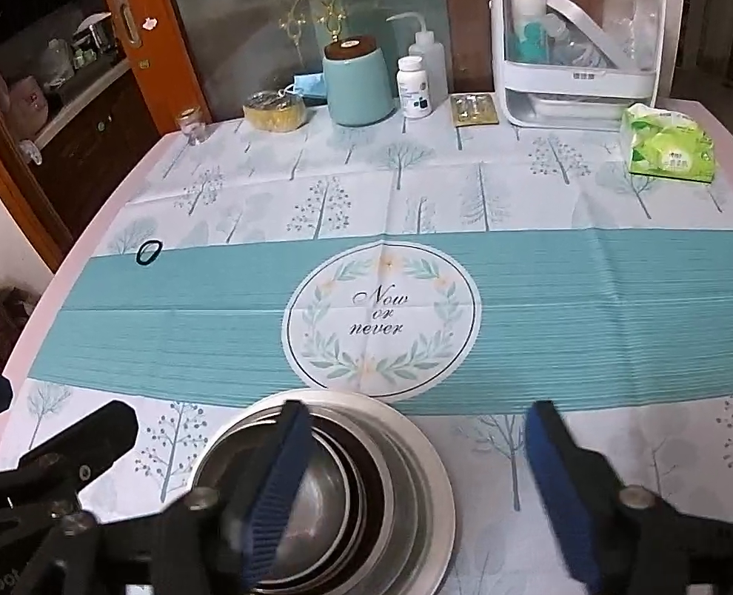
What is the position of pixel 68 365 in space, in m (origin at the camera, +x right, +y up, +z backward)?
(-0.392, -0.089, -0.493)

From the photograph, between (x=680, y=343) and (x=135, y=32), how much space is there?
3.480 ft

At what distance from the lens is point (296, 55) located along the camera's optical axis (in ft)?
2.575

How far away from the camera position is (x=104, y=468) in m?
0.123

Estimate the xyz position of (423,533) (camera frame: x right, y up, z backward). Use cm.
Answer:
(3.7, -17.0, -29.2)

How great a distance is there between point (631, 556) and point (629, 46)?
0.724m

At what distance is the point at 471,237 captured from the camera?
49.9 cm

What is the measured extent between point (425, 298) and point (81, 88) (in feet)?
5.723

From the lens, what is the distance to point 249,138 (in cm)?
77.0

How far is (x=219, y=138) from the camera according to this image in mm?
802

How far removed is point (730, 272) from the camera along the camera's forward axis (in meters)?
0.388

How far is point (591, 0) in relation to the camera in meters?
0.559

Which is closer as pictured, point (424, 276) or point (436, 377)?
point (436, 377)

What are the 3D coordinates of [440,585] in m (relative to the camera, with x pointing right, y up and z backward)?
(0.048, -0.210, -0.278)

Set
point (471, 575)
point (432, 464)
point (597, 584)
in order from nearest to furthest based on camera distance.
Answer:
point (597, 584), point (471, 575), point (432, 464)

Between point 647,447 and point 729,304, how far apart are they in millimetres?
201

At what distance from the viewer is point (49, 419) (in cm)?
44.3

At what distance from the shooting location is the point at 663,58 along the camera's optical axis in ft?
2.003

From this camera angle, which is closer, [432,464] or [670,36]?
[432,464]

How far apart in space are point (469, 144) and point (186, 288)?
1.444 ft

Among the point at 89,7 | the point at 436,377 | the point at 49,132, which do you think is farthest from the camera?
the point at 89,7

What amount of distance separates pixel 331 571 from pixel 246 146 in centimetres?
69.6

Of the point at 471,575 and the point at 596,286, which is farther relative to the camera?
the point at 596,286
